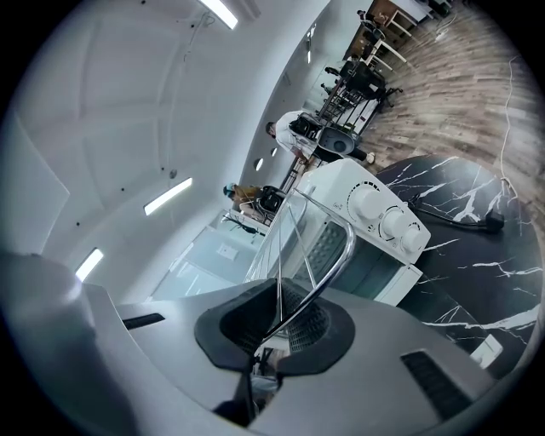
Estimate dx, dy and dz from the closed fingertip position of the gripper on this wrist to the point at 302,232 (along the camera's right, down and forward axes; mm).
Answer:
(39, -32, 60)

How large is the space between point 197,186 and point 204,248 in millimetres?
1829

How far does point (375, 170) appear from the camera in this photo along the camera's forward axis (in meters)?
1.426

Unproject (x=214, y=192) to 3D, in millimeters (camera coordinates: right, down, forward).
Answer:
(-2102, -828, 3909)

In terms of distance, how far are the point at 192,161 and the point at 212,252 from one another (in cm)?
248.9

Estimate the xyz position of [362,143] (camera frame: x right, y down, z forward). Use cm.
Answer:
(161.7, -142.6, 202.1)

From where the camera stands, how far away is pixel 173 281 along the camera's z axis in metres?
2.064

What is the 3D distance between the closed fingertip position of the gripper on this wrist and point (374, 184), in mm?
161

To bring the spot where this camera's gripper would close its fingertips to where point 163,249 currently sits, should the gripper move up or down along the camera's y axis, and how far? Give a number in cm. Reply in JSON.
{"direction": "down", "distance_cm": 68.7}

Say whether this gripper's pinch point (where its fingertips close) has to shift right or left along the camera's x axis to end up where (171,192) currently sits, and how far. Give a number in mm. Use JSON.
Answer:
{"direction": "left", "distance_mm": 2060}

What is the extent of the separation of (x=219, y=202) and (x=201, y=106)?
9.318ft

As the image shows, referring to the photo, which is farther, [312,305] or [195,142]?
[195,142]

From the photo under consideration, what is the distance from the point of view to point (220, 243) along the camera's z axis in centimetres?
313.6

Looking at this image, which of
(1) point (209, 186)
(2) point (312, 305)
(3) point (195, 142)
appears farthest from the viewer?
(1) point (209, 186)

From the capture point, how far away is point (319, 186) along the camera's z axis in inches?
6.69

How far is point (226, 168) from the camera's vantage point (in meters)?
3.343

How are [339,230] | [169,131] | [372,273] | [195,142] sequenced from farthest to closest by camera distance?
1. [195,142]
2. [169,131]
3. [339,230]
4. [372,273]

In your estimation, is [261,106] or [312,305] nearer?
[312,305]

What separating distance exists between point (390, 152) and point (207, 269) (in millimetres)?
3869

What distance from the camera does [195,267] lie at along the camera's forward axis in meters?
2.465

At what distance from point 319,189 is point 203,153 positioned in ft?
13.093

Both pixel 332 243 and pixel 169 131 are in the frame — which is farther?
pixel 169 131

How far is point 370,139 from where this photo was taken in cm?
180.5

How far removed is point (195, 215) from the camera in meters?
3.367

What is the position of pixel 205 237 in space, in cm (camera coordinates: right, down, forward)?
(-190.2, 52.0, 307.9)

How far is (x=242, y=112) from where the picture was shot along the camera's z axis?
2419 millimetres

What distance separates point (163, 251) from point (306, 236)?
3.525 meters
